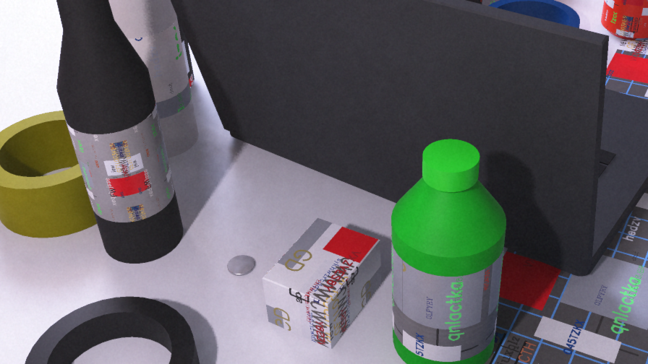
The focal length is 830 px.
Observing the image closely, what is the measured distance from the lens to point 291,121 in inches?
25.12

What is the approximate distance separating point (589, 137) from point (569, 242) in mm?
105

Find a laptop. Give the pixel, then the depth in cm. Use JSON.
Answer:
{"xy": [428, 87], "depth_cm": 50.8}

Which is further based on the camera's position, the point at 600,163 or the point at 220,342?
the point at 600,163

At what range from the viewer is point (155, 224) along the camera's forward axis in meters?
0.588

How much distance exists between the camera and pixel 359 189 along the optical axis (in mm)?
655

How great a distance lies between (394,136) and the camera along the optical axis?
56.9 cm

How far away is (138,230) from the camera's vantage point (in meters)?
0.584

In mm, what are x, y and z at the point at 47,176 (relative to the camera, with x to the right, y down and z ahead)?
(-205, -4, 612)

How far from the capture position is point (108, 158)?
0.543 meters

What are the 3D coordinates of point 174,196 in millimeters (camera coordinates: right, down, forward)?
(-109, 10, 602)

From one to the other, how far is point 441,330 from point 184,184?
0.921 feet

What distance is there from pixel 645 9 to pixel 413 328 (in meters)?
0.461

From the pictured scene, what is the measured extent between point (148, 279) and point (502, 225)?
264mm

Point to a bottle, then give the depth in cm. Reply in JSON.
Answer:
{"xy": [446, 261], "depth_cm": 44.3}

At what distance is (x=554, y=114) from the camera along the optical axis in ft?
1.507

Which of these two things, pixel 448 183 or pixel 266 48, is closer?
pixel 448 183

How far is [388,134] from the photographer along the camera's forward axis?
0.572 meters

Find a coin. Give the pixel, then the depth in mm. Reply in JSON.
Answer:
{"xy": [241, 265], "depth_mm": 591}

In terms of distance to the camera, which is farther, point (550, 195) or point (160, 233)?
point (160, 233)
